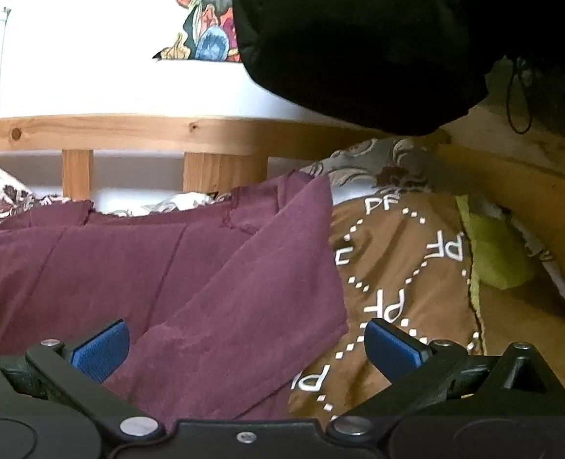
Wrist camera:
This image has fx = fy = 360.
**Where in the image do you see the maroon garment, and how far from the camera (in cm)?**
(146, 267), 29.7 centimeters

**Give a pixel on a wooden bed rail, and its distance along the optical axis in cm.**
(126, 131), 46.2 centimeters

